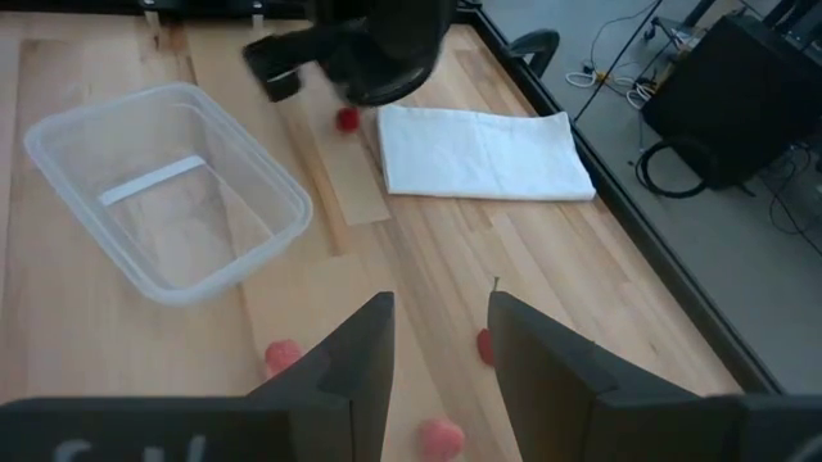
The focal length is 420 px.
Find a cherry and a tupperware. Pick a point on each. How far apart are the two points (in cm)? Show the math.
Cherry: at (348, 118), depth ≈ 42.4 cm
Tupperware: at (168, 193), depth ≈ 33.1 cm
Offset in the image plane ≈ 15.6 cm
Depth offset = 42.4 − 33.1 = 9.3 cm
Straight-line distance = √(offset in the image plane² + depth offset²) = √(15.6² + 9.3²) = 18.2 cm
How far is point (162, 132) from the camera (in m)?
0.342
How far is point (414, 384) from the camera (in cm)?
29.6
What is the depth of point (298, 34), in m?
0.343
